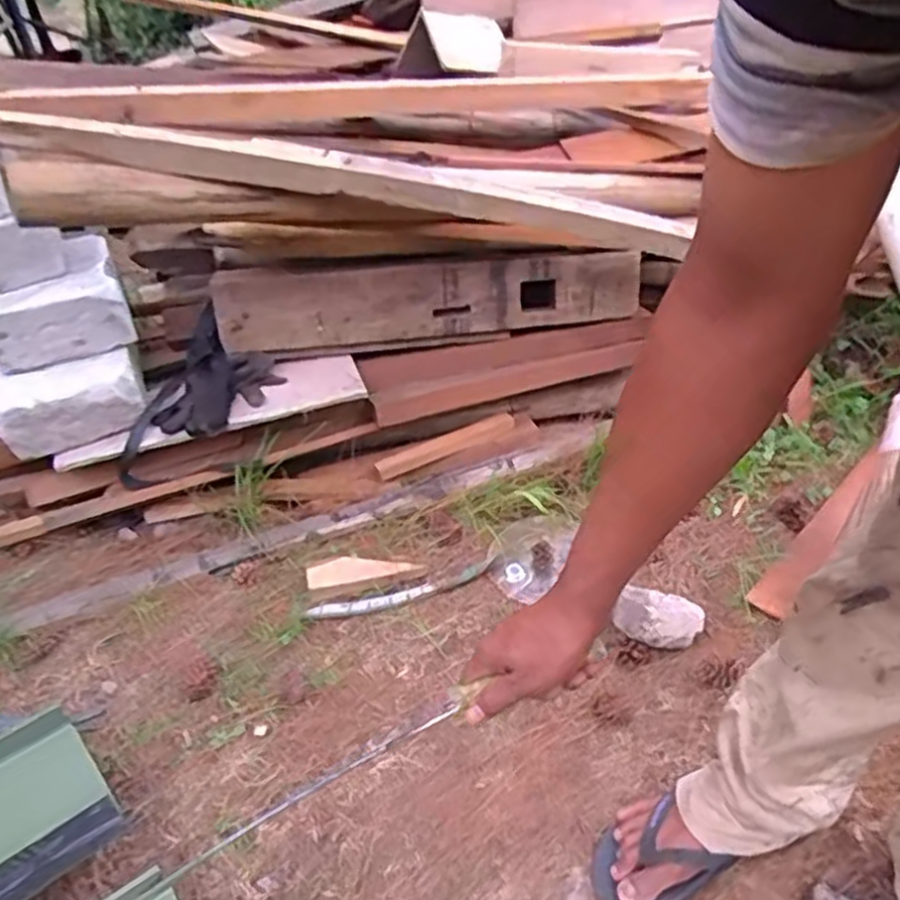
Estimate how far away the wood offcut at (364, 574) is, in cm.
117.9
